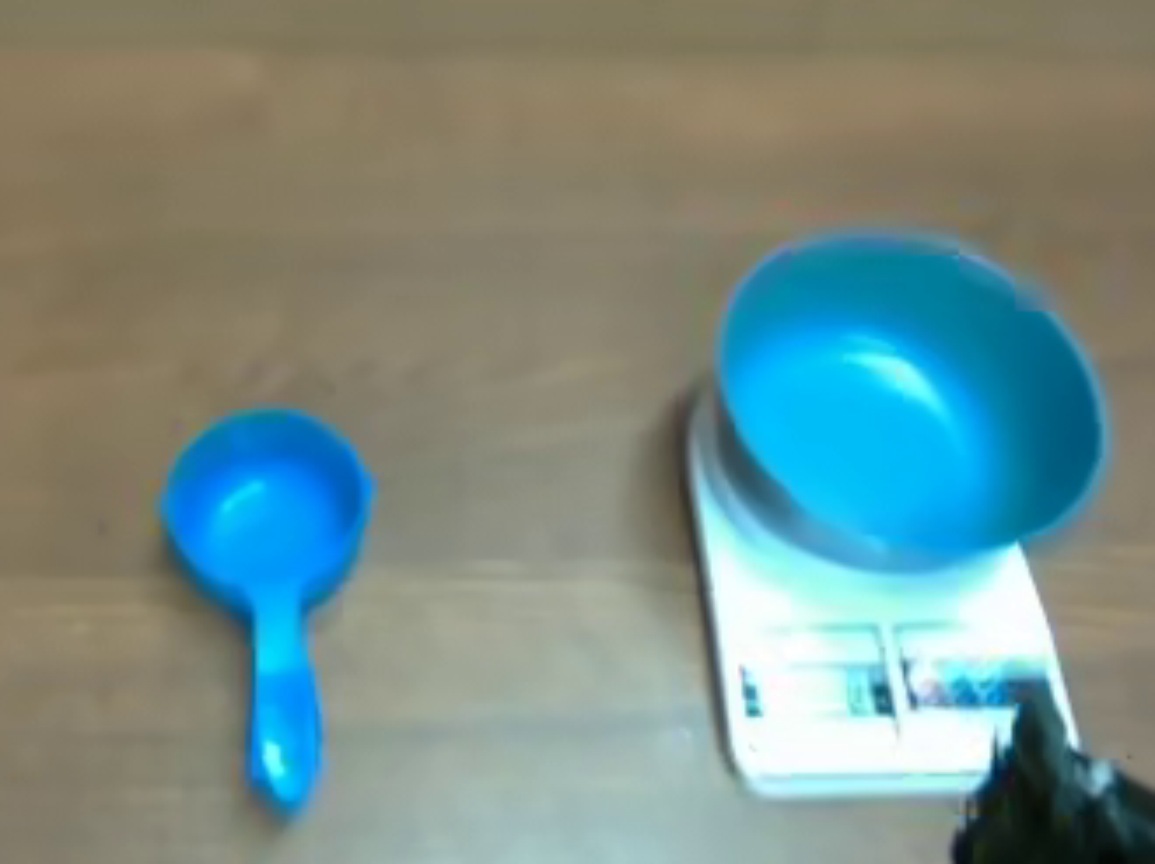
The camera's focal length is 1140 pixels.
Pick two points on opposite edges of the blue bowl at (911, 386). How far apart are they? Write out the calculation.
Physical size ≈ 16.3 cm
Edge pixels: (722, 402), (1104, 402)
Apparent size = 1104 − 722 = 382 px
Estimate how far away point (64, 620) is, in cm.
51.3
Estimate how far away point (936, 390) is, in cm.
55.8
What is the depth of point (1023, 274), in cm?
67.0
